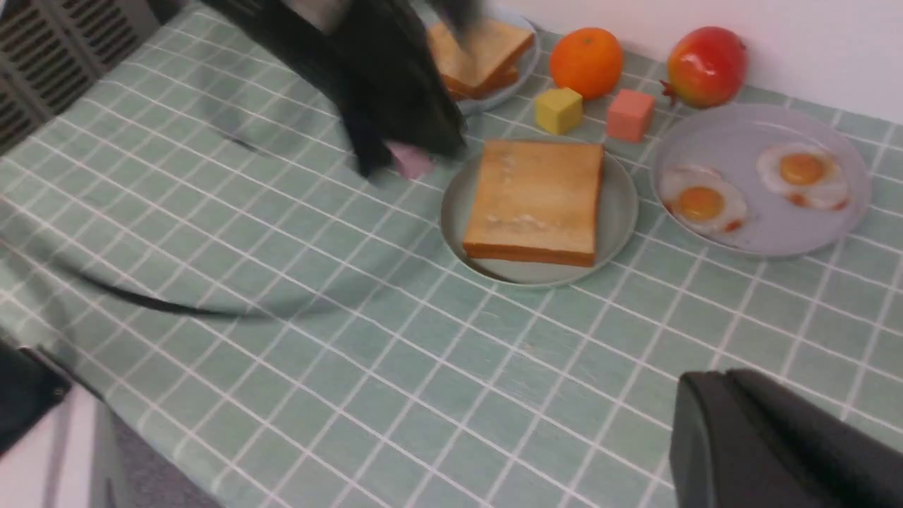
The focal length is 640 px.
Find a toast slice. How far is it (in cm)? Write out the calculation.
Pixel: (531, 224)
Opposite edges: (475, 196), (598, 205)
Apparent size = √((598 − 475)² + (205 − 196)²) = 123 px
True size ≈ 11.1 cm
Depth = focal length × true size / apparent size = 640 × 11.1 / 123 = 57.8 cm
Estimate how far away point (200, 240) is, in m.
0.67
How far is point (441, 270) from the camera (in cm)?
60.2
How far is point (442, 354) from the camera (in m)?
0.55
